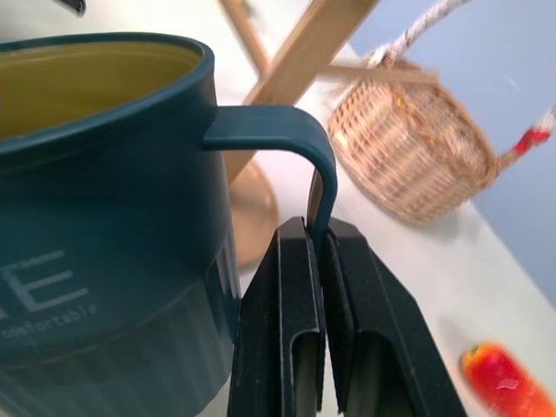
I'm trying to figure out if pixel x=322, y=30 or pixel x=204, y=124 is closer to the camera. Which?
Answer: pixel x=204, y=124
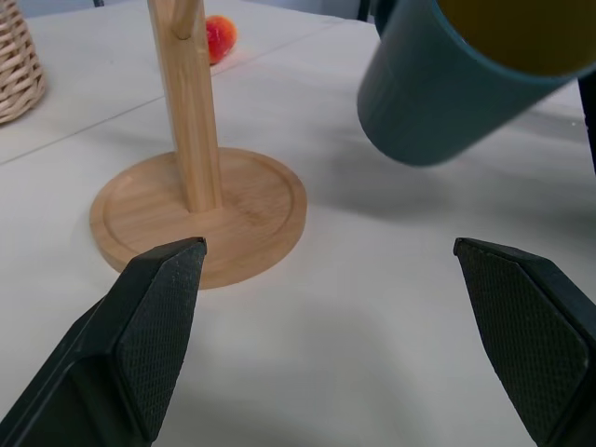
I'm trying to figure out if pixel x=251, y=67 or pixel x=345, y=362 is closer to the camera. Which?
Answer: pixel x=345, y=362
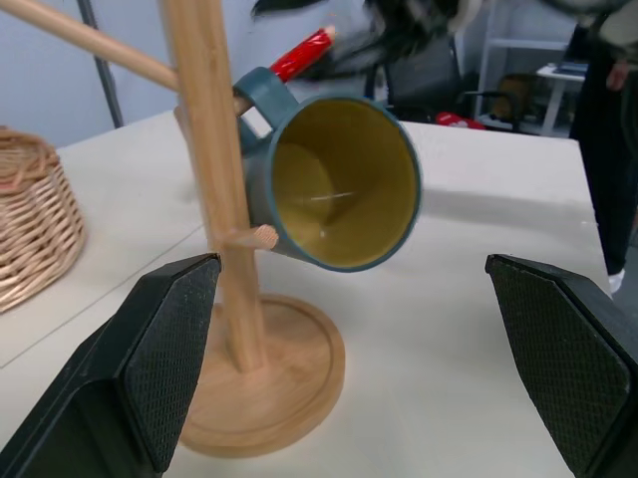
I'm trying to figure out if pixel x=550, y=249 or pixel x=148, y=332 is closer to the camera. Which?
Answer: pixel x=148, y=332
